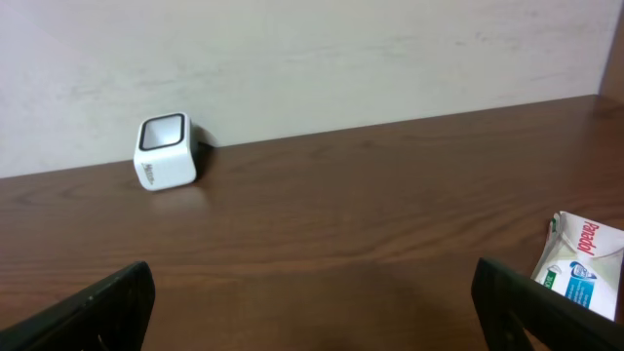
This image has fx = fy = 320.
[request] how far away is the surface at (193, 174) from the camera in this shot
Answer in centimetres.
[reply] It's roughly 50.0 cm from the lens.
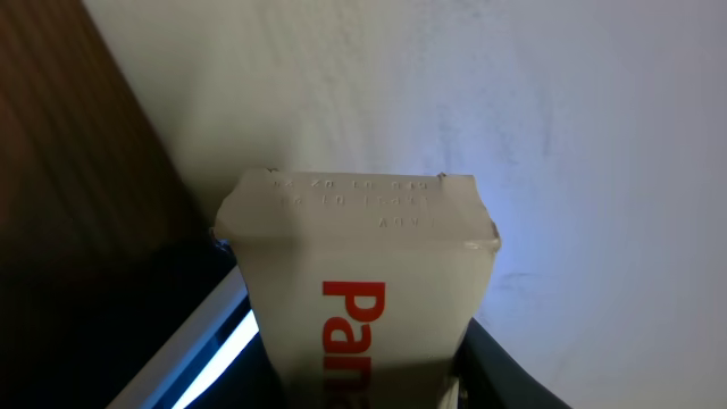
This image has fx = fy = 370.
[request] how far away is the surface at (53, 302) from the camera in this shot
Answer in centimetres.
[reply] It's roughly 13.4 cm from the lens.
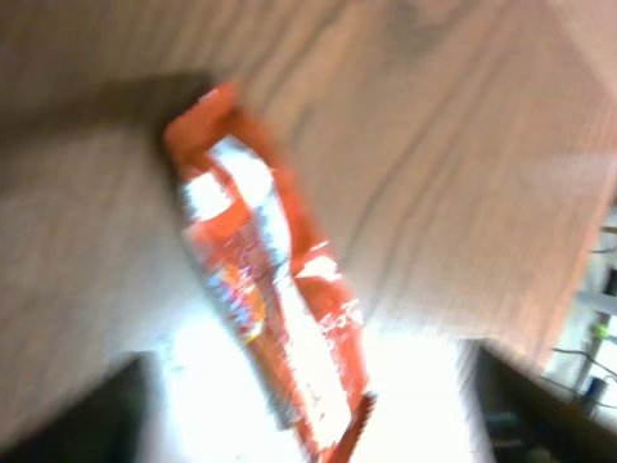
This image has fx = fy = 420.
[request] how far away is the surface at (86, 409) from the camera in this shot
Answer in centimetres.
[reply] It's roughly 6.5 cm from the lens.
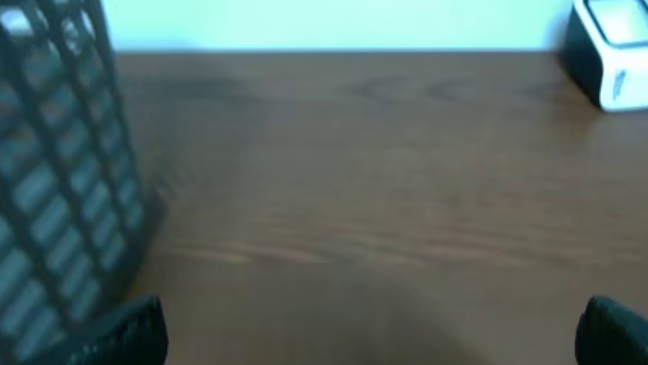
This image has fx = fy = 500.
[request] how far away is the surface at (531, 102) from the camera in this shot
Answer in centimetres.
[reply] It's roughly 50.6 cm from the lens.
